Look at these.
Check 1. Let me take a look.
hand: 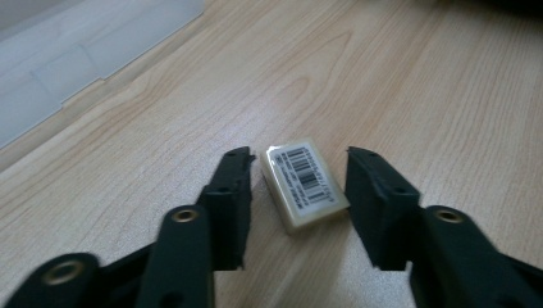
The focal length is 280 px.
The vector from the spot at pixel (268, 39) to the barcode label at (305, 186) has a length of 3.9 inches.
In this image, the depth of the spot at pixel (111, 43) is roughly 6.0 inches.
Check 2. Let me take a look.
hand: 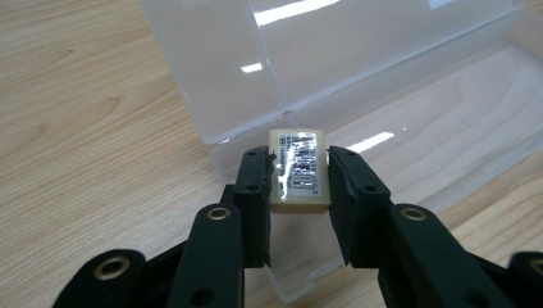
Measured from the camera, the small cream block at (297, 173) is 4.0 inches away.
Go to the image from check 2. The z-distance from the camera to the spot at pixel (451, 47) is 6.7 inches.
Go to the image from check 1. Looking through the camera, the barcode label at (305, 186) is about 4.1 inches away.
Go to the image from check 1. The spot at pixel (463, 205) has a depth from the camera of 4.7 inches.
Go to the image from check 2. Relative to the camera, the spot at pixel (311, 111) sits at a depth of 5.7 inches.
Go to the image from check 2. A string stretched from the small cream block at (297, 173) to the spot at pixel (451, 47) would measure 5.6 inches.
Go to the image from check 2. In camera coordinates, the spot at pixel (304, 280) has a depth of 4.6 inches.
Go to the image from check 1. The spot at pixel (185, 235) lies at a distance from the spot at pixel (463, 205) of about 4.6 inches.
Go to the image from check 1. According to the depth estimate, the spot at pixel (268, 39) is 6.4 inches from the camera.
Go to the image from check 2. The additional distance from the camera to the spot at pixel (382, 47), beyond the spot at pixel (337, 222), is 2.5 inches.
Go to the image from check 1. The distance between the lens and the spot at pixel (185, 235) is 2.4 inches.
